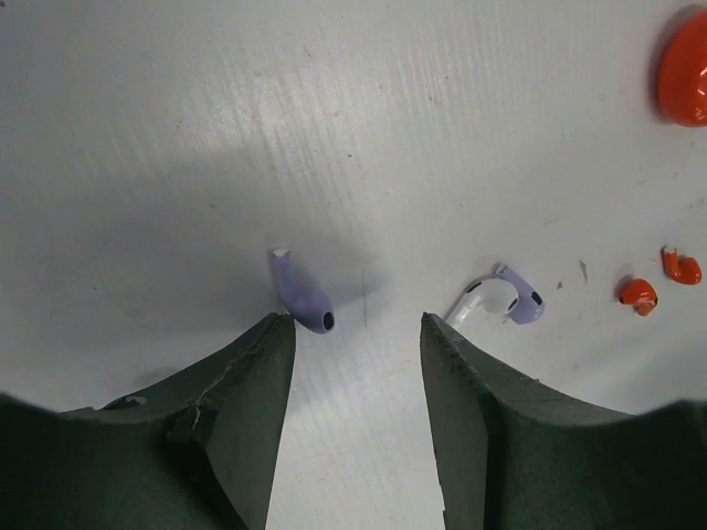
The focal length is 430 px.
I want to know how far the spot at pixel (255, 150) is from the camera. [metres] 0.131m
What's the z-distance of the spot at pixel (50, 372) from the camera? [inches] 5.1in
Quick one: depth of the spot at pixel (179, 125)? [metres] 0.121m
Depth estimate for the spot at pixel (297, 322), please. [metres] 0.158m
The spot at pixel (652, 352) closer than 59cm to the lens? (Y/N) Y
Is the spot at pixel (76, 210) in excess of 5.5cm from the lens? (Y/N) Y
